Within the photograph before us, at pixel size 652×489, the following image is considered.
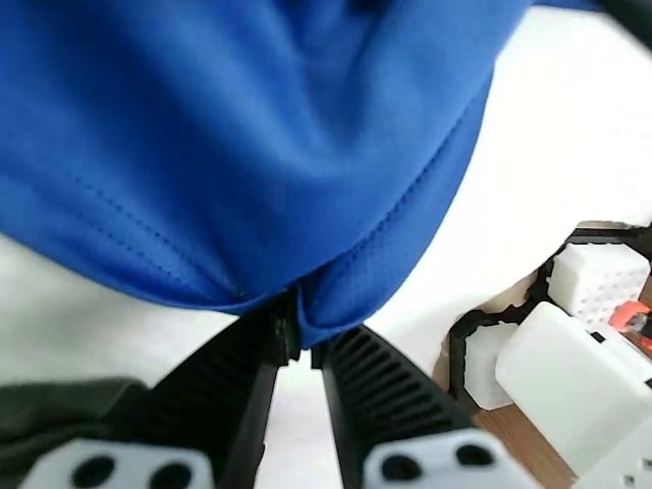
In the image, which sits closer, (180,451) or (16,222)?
(180,451)

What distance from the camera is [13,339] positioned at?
12.4 cm

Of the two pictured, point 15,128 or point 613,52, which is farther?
point 613,52

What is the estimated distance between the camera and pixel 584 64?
0.492ft

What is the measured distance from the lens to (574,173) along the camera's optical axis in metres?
0.180

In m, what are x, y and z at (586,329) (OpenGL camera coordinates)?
(0.121, -0.039, -0.214)

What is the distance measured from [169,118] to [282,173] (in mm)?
28

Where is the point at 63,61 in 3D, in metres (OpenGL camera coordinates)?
(-0.053, 0.037, -0.094)

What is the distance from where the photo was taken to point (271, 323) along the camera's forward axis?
0.119 metres

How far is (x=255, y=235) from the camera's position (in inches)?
4.81

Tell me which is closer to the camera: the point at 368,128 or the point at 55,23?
the point at 55,23

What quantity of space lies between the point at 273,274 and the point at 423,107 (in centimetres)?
5.9

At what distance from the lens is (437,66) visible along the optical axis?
0.366 feet

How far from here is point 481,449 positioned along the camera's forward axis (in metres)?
0.077

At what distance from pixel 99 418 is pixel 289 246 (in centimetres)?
7.2

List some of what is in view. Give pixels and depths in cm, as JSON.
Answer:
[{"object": "blue shirt", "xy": [255, 132], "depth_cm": 10.5}]

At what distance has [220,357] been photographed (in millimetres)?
103

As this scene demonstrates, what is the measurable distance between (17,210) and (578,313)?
229 millimetres
